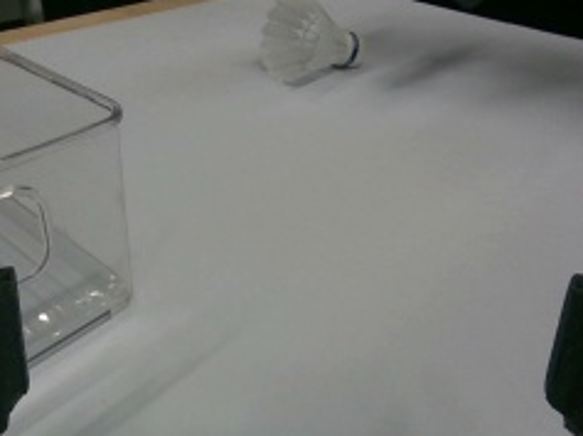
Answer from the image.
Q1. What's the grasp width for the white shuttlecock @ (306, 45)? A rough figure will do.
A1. It's about 0.06 m across.

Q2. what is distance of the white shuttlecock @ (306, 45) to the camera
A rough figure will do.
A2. Close to 0.39 m.

